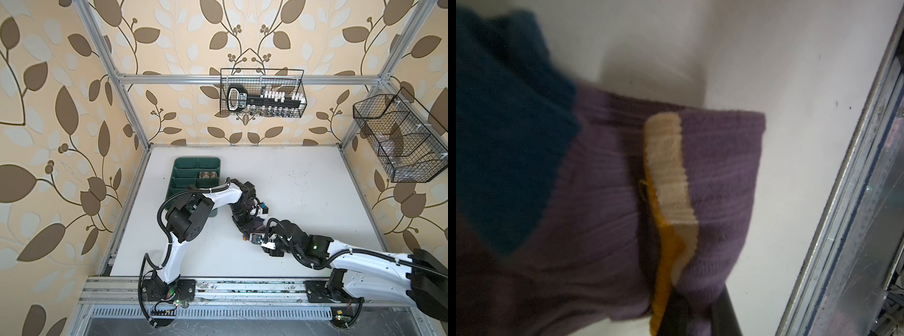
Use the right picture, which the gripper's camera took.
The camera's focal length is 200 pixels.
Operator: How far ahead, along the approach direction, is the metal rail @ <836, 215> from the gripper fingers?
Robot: around 103 millimeters
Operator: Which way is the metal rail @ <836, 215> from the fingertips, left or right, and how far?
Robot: right 144 millimeters
